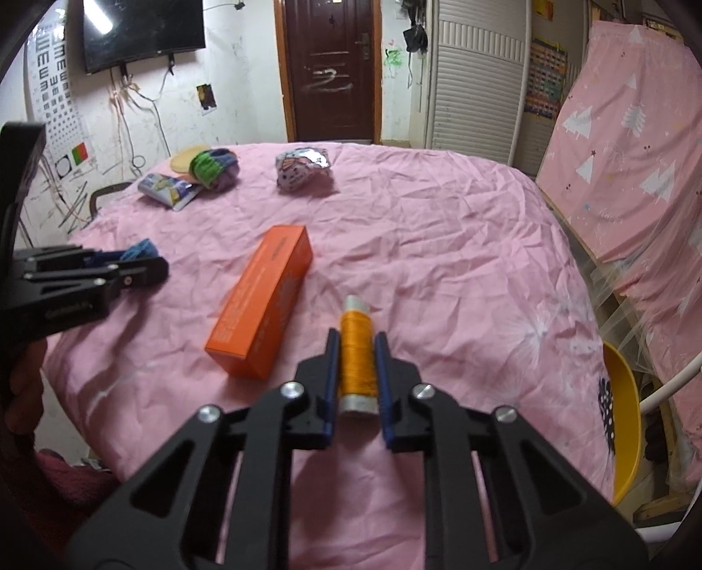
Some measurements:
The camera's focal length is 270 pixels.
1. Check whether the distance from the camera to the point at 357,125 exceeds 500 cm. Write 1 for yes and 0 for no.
0
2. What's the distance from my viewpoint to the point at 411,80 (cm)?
180.4 cm
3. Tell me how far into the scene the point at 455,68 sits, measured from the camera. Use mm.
1334 mm
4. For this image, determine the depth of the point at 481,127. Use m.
1.637 m
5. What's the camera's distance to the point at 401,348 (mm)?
125 mm
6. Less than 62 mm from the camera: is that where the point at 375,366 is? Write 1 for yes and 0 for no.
0
